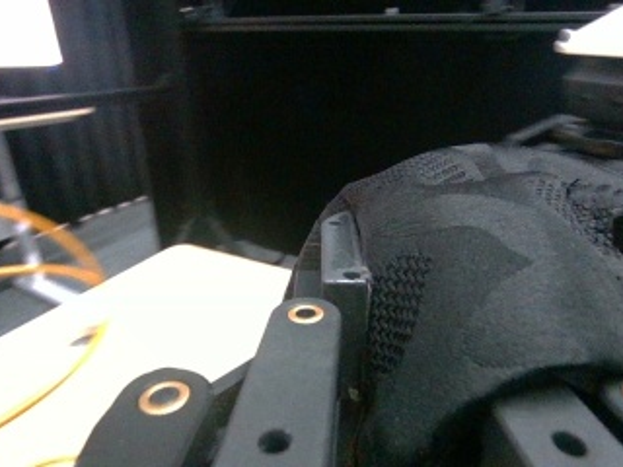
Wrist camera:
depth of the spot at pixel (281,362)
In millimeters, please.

Approx. 63 mm.

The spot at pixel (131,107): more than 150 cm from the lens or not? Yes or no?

Yes.

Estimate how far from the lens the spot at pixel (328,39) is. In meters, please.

Approx. 1.073 m.

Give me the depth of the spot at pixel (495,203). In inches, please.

Approx. 3.0 in.

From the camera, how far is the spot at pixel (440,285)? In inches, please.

Approx. 2.8 in.

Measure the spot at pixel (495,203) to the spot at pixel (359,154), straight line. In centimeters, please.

Approx. 109.0 cm.

